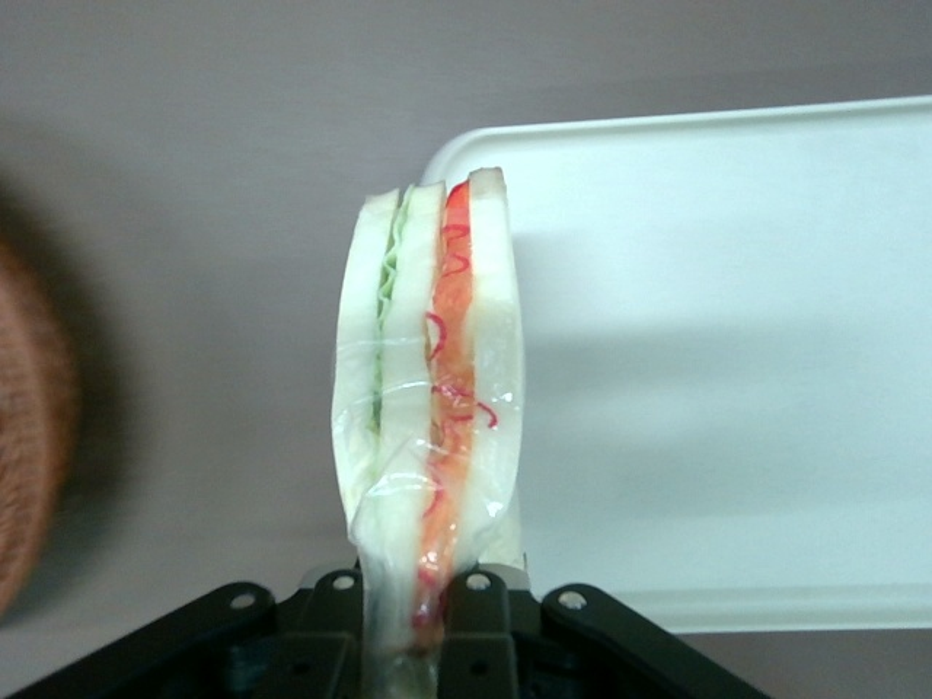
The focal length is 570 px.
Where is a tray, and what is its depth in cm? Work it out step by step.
Position in the image: (725, 265)
Edge pixels: (677, 117), (687, 631)
Apparent size = √((687 - 677)² + (631 - 117)²) = 514 px
Physical size ≈ 27.1 cm
Depth = focal length · physical size / apparent size = 570 · 27.1 / 514 = 30.1 cm
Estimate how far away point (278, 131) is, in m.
0.279
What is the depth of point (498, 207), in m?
0.169
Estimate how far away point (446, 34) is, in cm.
26.6
